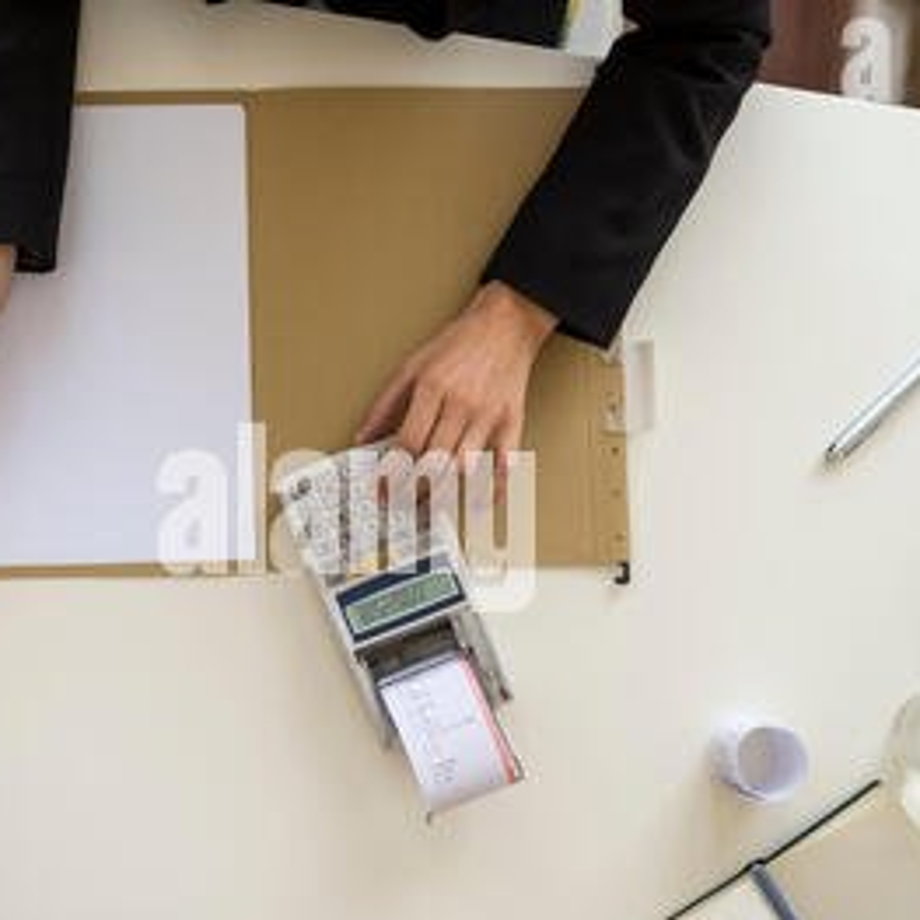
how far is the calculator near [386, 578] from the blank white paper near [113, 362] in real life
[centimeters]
About 21.8 cm.
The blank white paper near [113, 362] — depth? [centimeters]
About 75.6 cm.
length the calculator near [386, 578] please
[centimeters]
About 18.0 cm.
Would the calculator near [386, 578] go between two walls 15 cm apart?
Yes.
